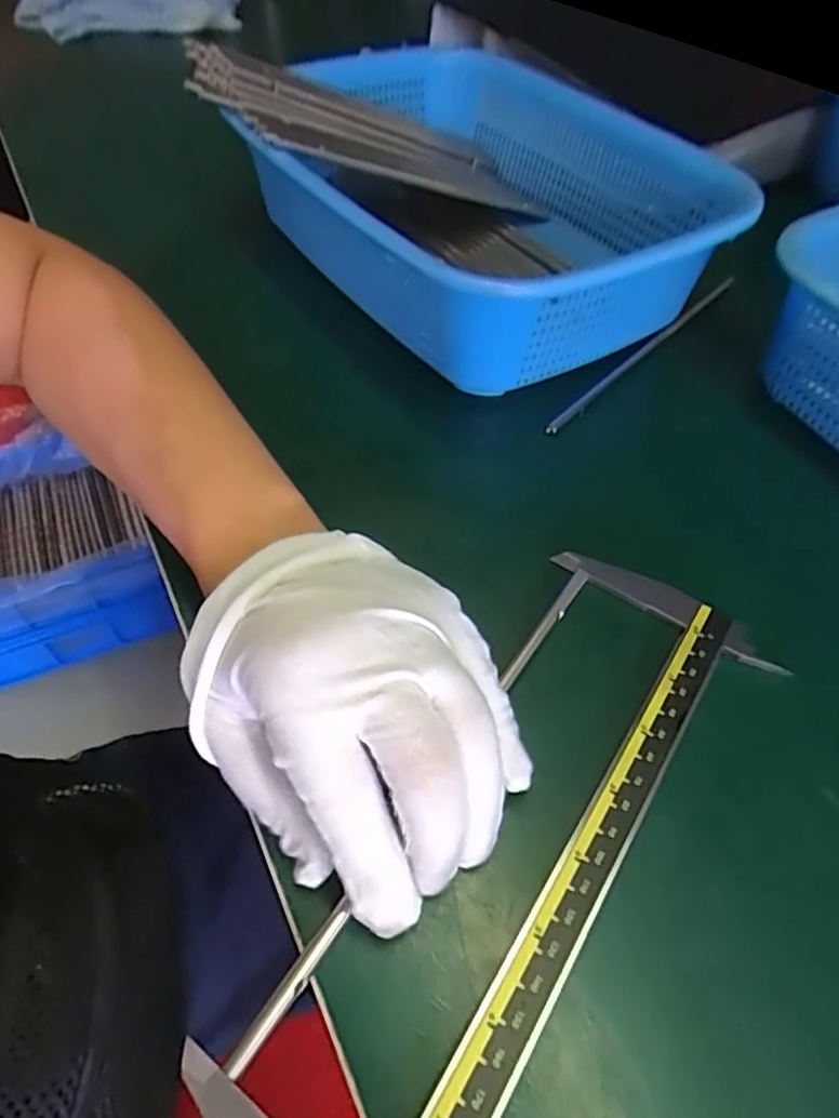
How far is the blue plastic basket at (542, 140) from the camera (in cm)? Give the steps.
Edge pixels: (308, 61), (644, 340)
Actual size ≈ 25.2 cm
Apparent size = sqrt((644 - 308)^2 + (340 - 61)^2) = 437 px
Focal length ≈ 660 px
Distance = focal length * actual size / apparent size = 660 * 25.2 / 437 = 38.1 cm
